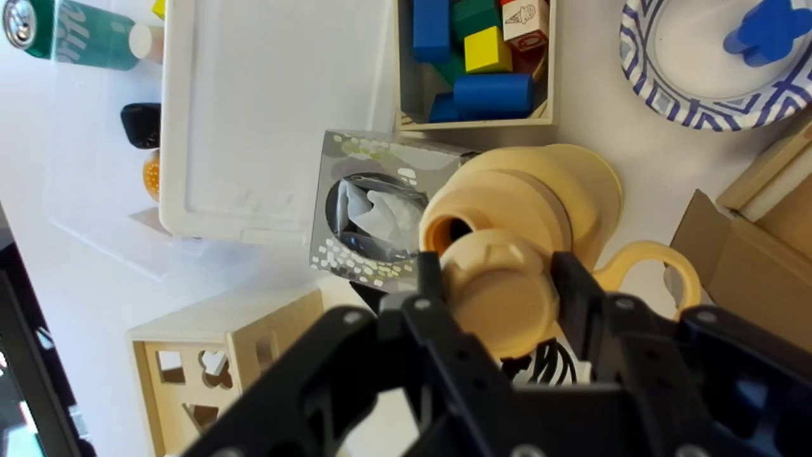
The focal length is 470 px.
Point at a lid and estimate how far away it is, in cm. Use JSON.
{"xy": [501, 304], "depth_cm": 16.1}
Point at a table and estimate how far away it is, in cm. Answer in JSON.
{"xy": [595, 115], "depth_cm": 41.3}
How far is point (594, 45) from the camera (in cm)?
40.3
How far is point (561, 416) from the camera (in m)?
0.089
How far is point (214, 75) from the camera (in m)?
0.422
